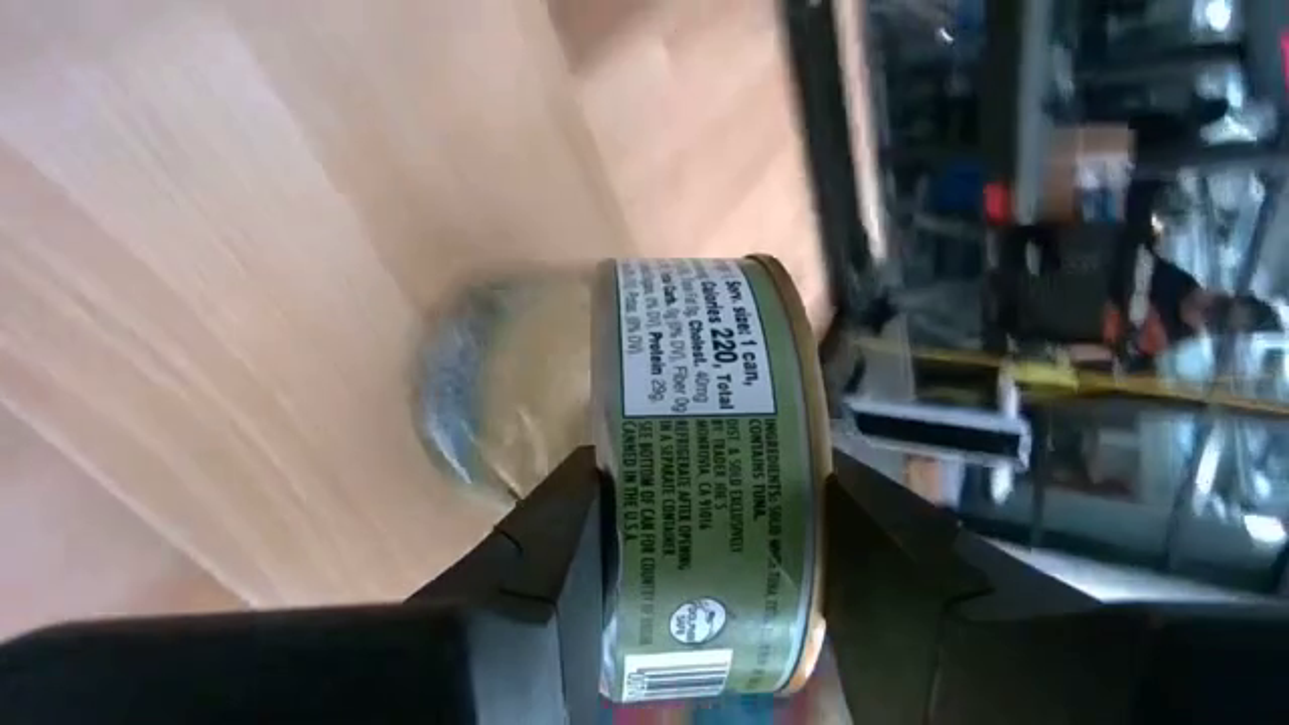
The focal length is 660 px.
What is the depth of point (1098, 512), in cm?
423.6
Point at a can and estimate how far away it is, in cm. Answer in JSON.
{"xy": [709, 413], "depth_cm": 9.1}
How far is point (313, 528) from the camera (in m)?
0.18
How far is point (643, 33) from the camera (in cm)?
36.3
